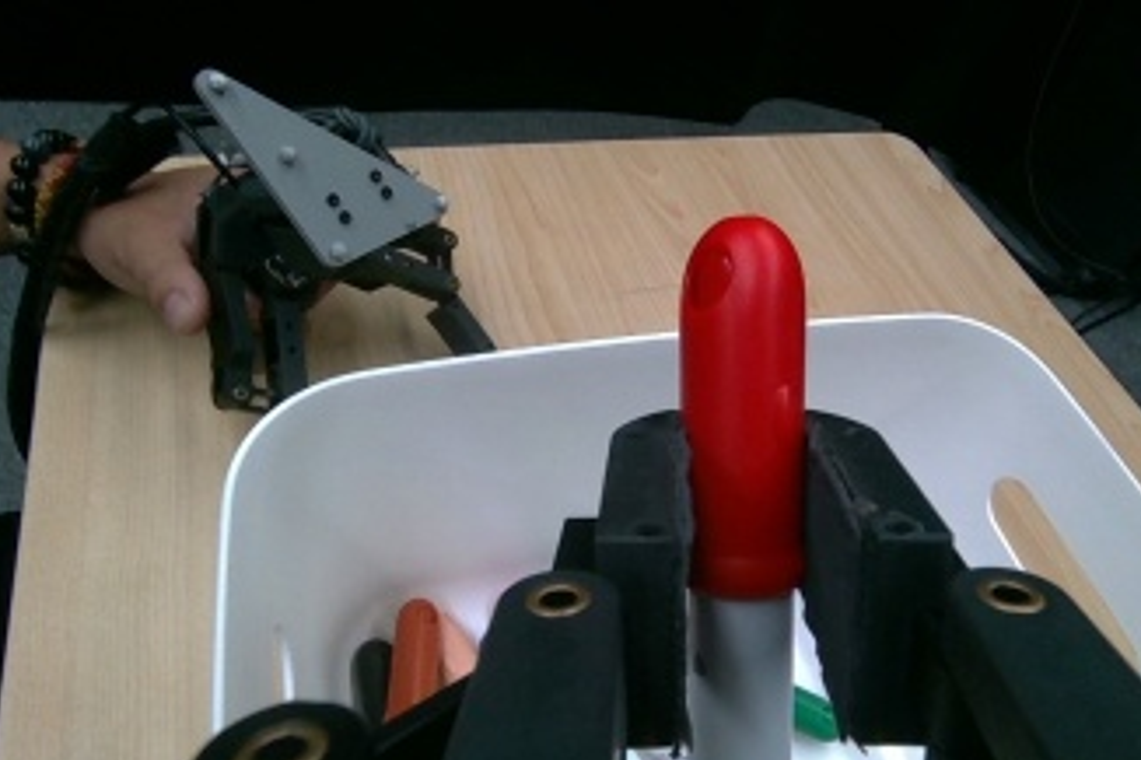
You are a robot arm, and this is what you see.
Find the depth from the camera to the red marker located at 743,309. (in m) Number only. 0.092
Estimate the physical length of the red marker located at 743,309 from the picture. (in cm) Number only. 4.7
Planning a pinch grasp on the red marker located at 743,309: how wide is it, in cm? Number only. 1.5
